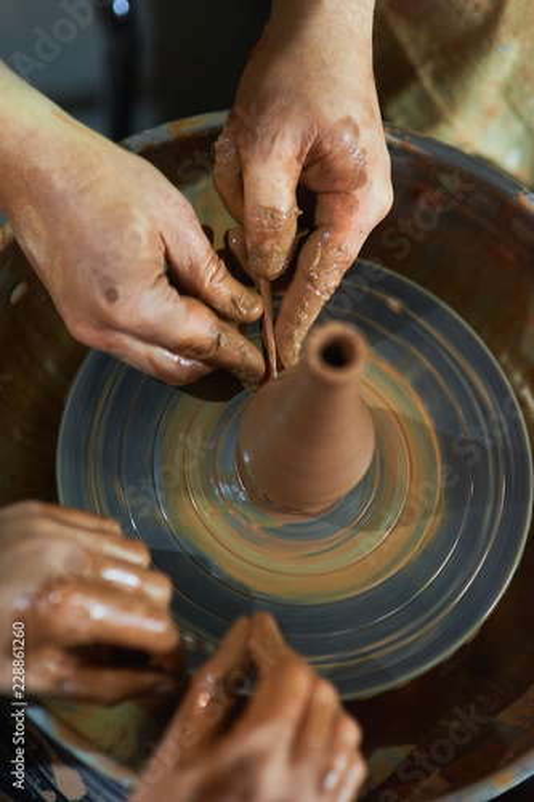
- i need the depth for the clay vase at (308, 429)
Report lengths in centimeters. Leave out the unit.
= 56.8
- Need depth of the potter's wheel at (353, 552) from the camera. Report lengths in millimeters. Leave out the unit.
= 667
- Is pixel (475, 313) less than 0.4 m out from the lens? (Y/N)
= N.
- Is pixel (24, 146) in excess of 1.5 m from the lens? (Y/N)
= N.
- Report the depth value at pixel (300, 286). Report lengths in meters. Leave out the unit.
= 0.665
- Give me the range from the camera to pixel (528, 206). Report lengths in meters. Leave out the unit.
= 0.725
